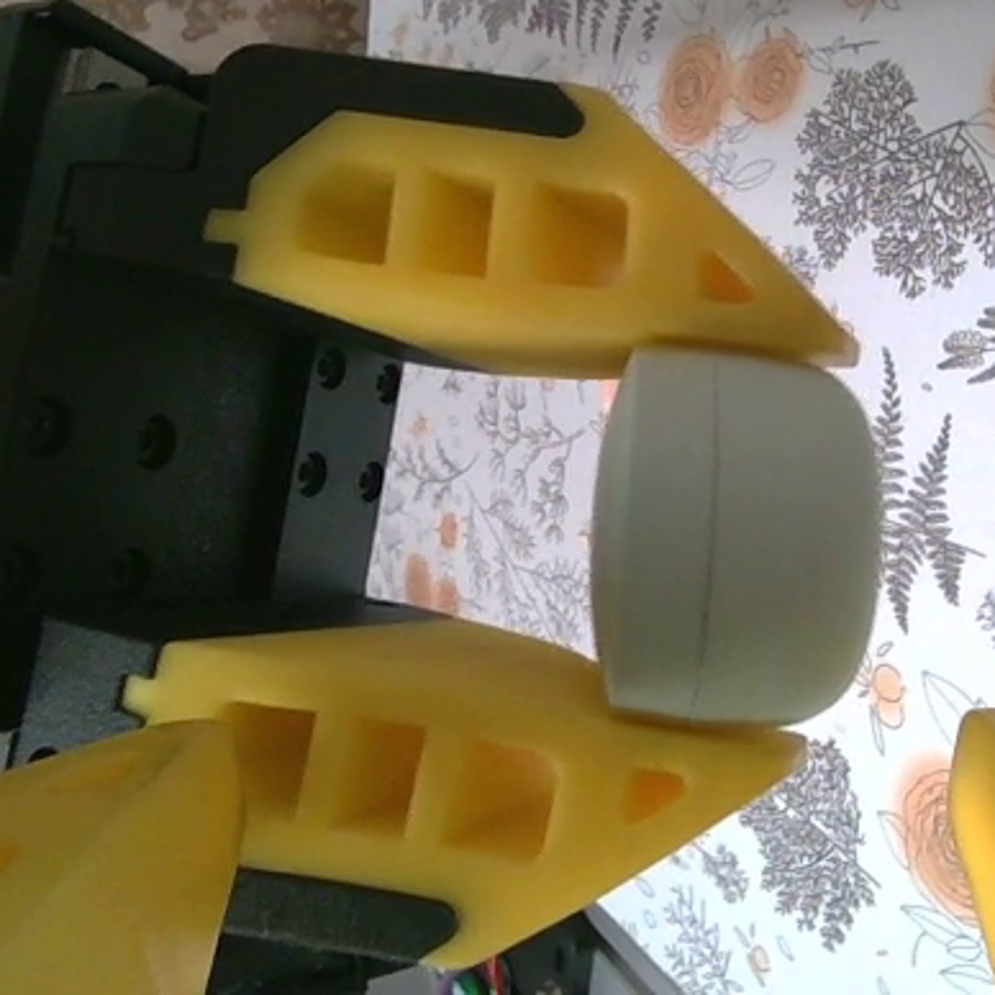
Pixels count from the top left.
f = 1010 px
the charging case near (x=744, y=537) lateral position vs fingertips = Right: 1.3 cm.
